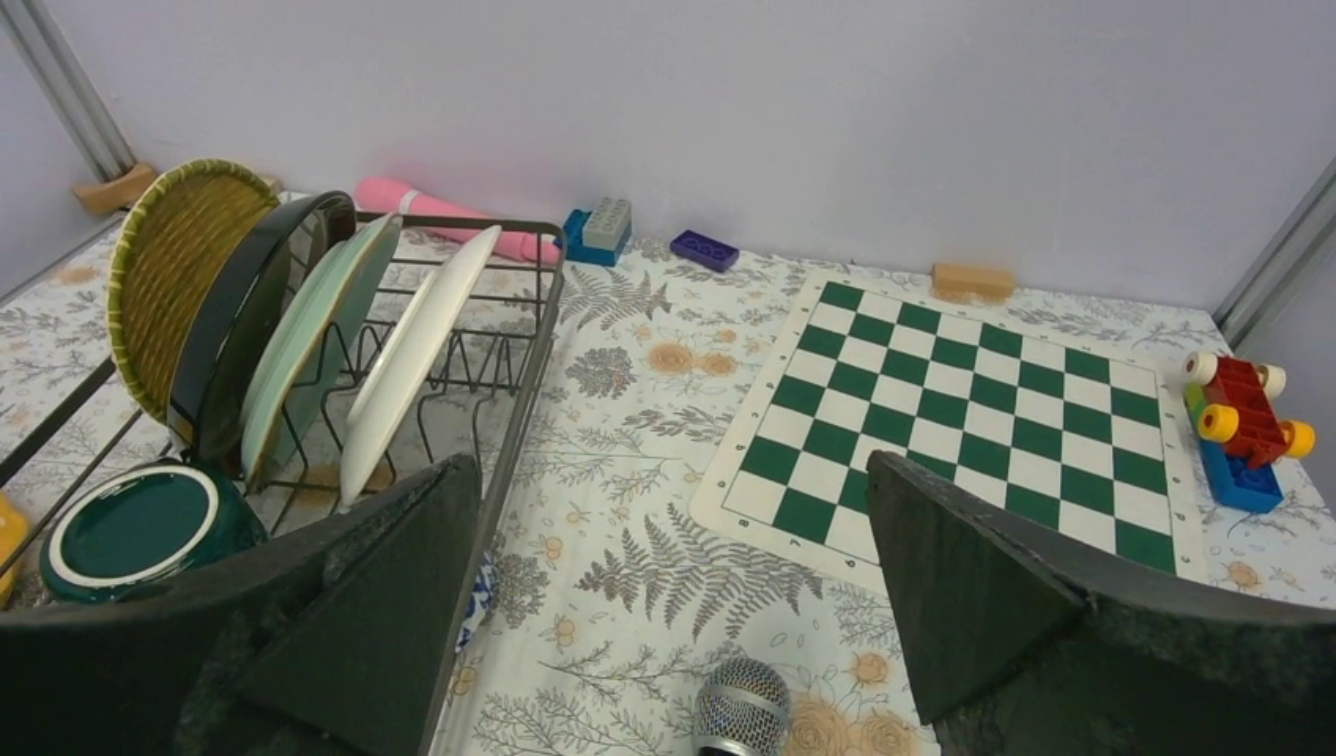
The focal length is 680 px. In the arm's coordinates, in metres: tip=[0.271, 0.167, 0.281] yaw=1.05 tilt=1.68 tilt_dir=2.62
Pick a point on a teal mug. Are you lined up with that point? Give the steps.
Teal mug: pixel (164, 520)
Where the gripper would land if lowered straight down: below the picture
Error right in the picture ≈ -0.247 m
Error up in the picture ≈ 0.098 m
Picture right, in the arm's axes = (cos(yaw), sin(yaw)) = (cos(1.05), sin(1.05)) = (0.498, 0.867)
Picture up, in the arm's axes = (-sin(yaw), cos(yaw)) = (-0.867, 0.498)
Move = error right × picture right + error up × picture up = -0.247 × (0.498, 0.867) + 0.098 × (-0.867, 0.498) = (-0.208, -0.165) m
Goal = tip + move = (0.271, 0.167) + (-0.208, -0.165) = (0.063, 0.002) m
Length of the move = √((-0.208)² + (-0.165)²) = 0.265 m
Lined up (within 0.02 m)? 0.265 ≥ 0.02, so no
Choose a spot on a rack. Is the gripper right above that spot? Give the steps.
Rack: pixel (484, 377)
Where the gripper would land if lowered straight down: below the picture
Error right in the picture ≈ -0.153 m
Error up in the picture ≈ 0.317 m
Picture right, in the arm's axes = (cos(yaw), sin(yaw)) = (cos(1.05), sin(1.05)) = (0.498, 0.867)
Picture up, in the arm's axes = (-sin(yaw), cos(yaw)) = (-0.867, 0.498)
Move = error right × picture right + error up × picture up = -0.153 × (0.498, 0.867) + 0.317 × (-0.867, 0.498) = (-0.351, 0.025) m
Goal = tip + move = (0.271, 0.167) + (-0.351, 0.025) = (-0.080, 0.192) m
Length of the move = √((-0.351)² + 0.025²) = 0.352 m
Lined up (within 0.02 m)? 0.352 ≥ 0.02, so no
